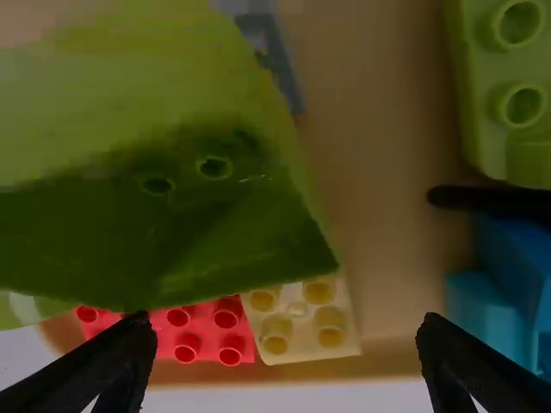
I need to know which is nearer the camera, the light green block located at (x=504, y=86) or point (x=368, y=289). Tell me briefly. The light green block located at (x=504, y=86), by the look of it.
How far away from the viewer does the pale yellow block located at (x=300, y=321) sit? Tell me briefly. About 10.4 centimetres from the camera.
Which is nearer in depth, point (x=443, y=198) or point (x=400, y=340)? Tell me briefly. Point (x=443, y=198) is nearer the lens.
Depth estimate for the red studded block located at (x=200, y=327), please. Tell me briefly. Looks like 11.6 centimetres.
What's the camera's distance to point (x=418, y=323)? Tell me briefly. Around 12.0 centimetres.
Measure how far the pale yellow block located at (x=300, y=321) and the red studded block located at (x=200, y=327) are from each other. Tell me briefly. Looks like 3.7 centimetres.
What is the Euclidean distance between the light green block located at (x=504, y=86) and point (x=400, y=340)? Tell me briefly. I get 9.1 centimetres.
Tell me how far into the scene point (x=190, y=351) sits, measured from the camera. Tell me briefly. 12.0 centimetres.
